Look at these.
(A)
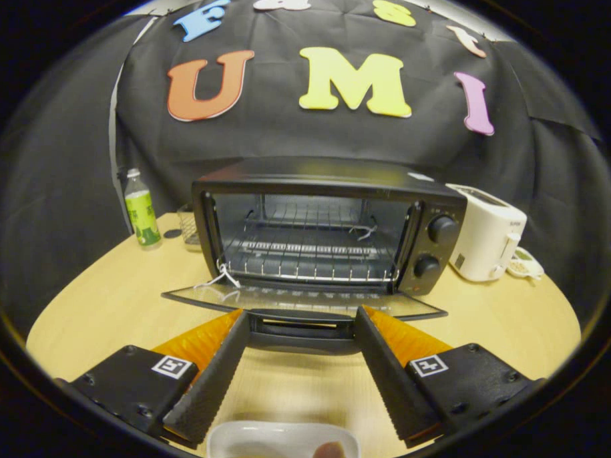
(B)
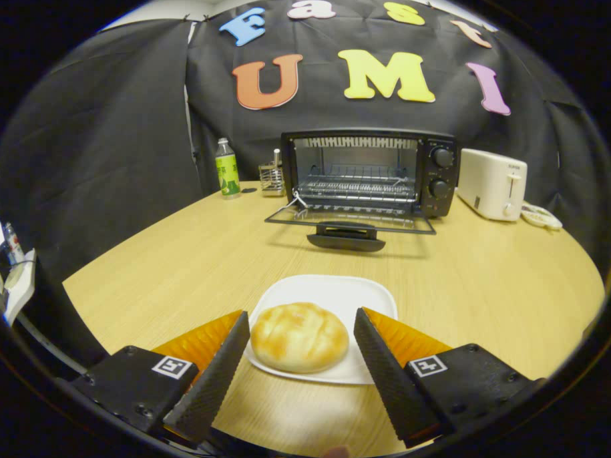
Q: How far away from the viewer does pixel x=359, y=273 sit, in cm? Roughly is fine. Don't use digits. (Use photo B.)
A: Twenty-six centimetres
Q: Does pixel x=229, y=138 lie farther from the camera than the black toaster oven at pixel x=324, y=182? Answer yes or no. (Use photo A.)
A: Yes
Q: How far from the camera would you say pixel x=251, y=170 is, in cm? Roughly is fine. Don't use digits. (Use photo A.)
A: Twenty-six centimetres
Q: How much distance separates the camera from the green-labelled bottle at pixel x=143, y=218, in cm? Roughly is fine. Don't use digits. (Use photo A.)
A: Thirty-five centimetres
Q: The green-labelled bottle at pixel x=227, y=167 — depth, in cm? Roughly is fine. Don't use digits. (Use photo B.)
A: Fifty-five centimetres
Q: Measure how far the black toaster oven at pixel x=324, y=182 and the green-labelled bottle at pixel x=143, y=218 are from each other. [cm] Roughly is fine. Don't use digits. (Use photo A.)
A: Thirty-eight centimetres
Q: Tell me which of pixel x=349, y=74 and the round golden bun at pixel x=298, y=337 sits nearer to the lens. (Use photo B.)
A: The round golden bun at pixel x=298, y=337
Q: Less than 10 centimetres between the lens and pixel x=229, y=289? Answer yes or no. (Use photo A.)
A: No
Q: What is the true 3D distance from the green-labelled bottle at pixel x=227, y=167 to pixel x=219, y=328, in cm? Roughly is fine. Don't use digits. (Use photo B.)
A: Fifty-four centimetres
